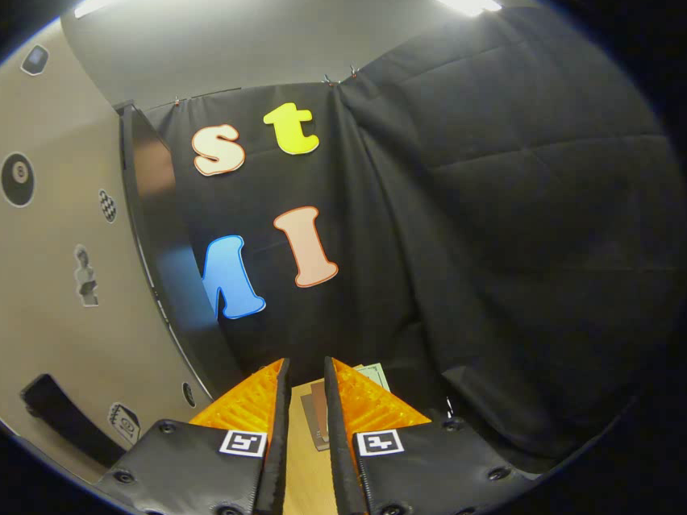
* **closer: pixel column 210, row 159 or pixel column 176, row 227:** Pixel column 176, row 227.
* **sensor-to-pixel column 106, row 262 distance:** 7.2 inches.
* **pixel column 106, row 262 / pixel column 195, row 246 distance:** 24.5 inches.
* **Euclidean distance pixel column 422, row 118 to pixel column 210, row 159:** 32.1 inches.
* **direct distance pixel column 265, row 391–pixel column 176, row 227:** 21.2 inches.
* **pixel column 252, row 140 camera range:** 35.1 inches.
